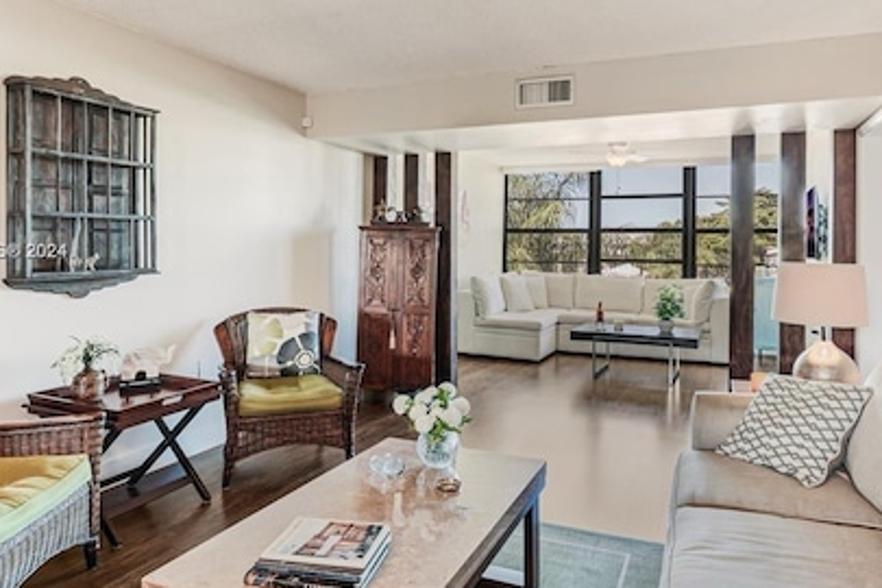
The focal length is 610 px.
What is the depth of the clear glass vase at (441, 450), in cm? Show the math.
Endpoints: (416, 447), (461, 447)
Real span ≈ 15.8 cm
Span in the image = 461 − 416 = 45 px
Distance from the camera = focal length × real span ÷ span in the image = 610 × 15.8 ÷ 45 = 214.2 cm
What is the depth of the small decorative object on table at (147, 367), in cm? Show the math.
Endpoints: (121, 360), (172, 360)
Real span ≈ 26.0 cm
Span in the image = 172 − 121 = 51 px
Distance from the camera = focal length × real span ÷ span in the image = 610 × 26.0 ÷ 51 = 311.0 cm
